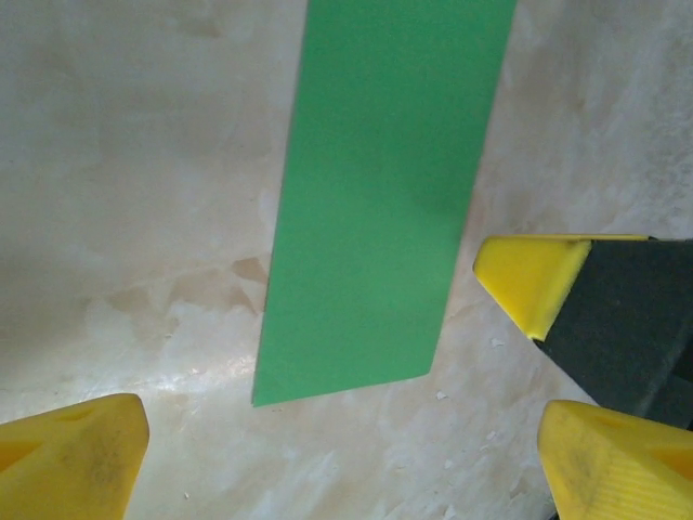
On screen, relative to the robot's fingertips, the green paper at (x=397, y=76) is higher.
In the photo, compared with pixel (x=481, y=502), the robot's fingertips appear higher.
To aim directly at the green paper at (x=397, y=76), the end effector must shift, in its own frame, up.
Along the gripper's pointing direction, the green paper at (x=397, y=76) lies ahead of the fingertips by 10.6 cm.
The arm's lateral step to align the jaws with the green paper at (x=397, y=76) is 2.1 cm to the right.
